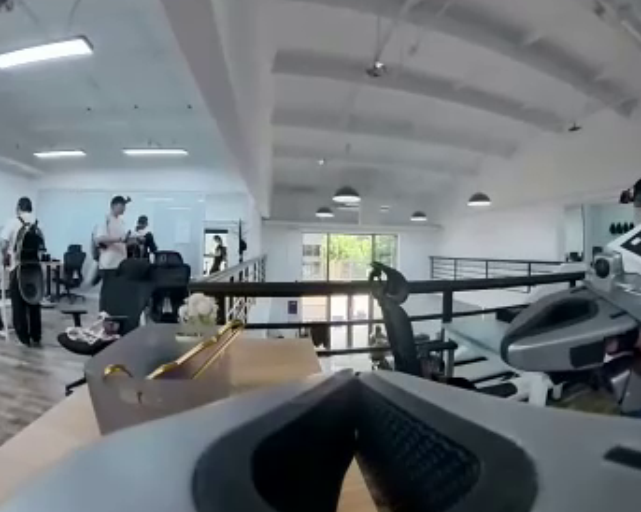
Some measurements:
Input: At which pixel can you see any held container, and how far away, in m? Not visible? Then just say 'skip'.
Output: skip
